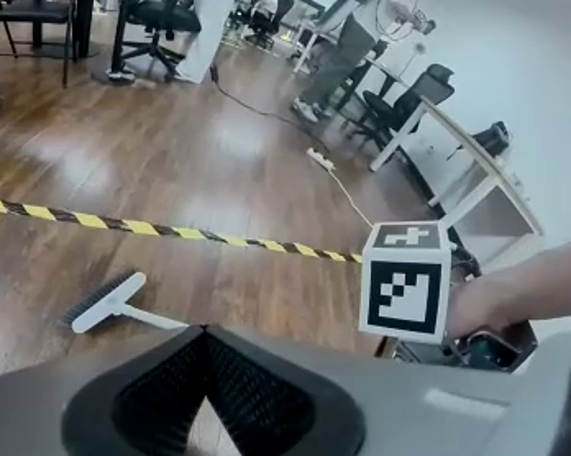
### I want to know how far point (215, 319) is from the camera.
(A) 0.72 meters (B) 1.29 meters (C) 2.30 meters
A

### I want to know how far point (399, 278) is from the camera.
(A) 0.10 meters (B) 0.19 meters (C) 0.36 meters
B

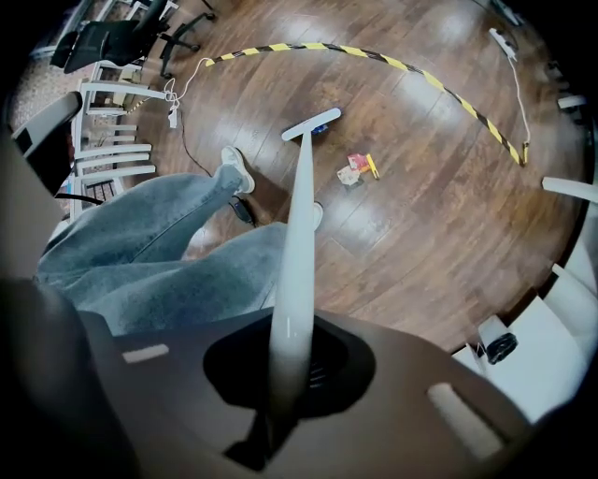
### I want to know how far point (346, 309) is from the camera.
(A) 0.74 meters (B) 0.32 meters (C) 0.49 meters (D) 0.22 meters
A

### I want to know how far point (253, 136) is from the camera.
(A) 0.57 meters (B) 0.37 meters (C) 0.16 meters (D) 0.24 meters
A

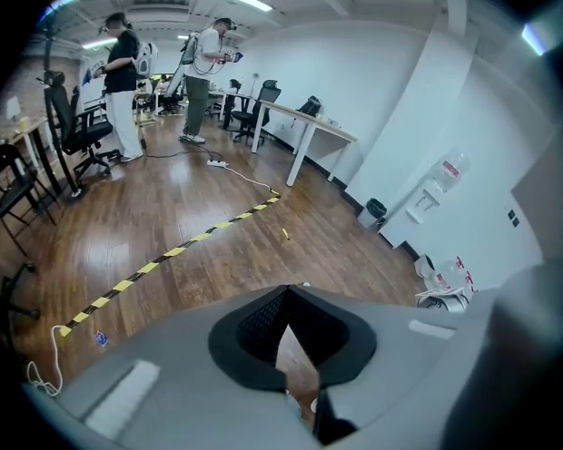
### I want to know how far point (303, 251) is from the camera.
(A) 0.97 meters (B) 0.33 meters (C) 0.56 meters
A

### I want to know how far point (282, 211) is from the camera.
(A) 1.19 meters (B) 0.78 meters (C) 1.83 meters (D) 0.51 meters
A

